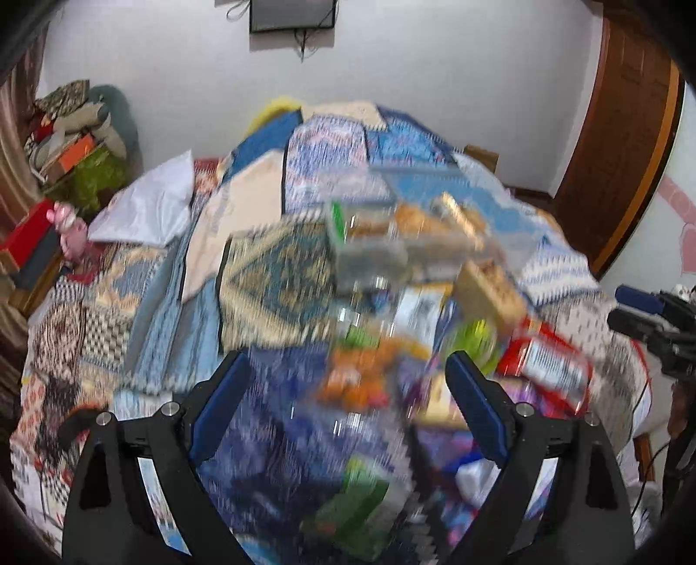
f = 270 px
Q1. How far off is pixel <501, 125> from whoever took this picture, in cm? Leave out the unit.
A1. 132.5

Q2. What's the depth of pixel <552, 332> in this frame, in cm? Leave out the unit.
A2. 22.4

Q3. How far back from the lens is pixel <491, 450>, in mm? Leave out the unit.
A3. 60

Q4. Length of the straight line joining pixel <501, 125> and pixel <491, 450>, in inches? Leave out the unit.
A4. 75.4

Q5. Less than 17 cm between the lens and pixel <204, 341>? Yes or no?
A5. no

